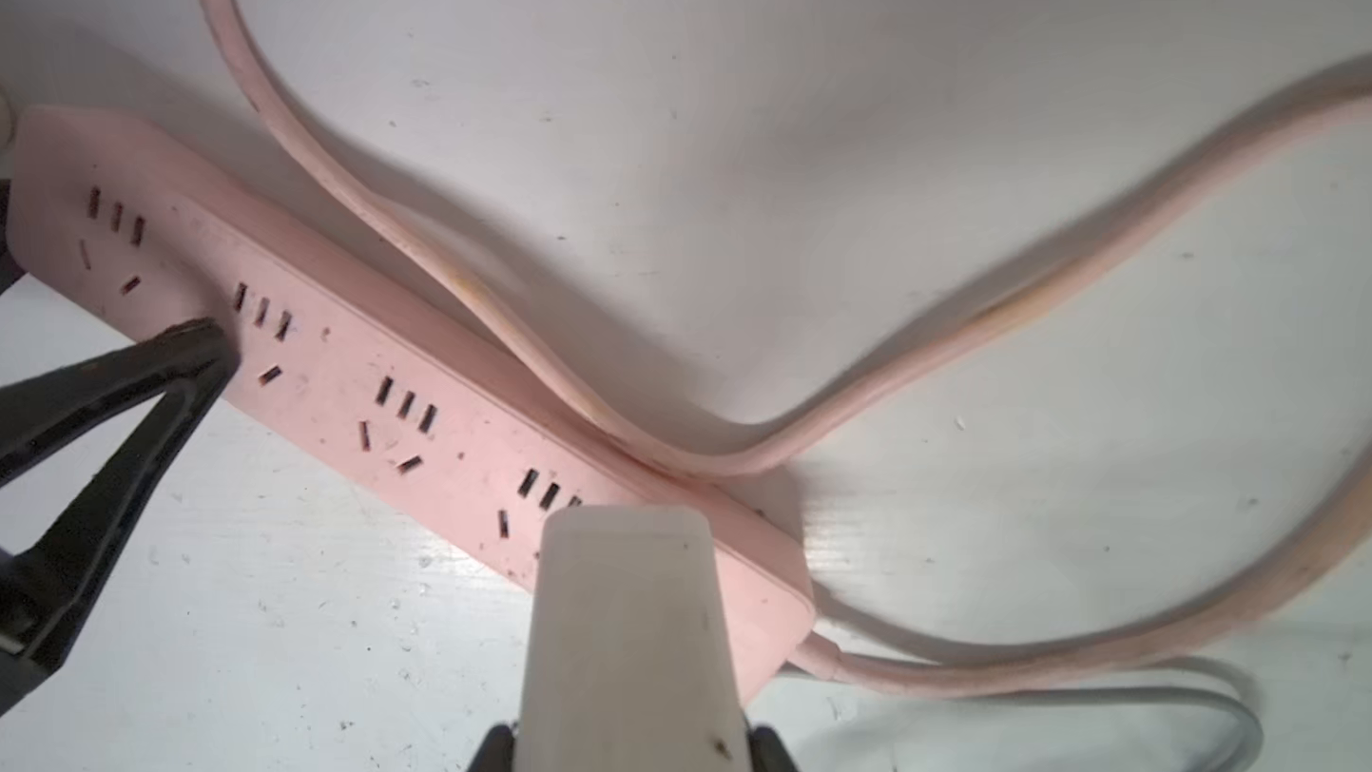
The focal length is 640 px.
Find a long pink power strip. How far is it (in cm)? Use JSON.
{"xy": [416, 410], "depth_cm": 16.1}
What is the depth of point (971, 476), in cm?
16.9
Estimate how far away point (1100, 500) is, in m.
0.165
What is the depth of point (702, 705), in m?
0.083
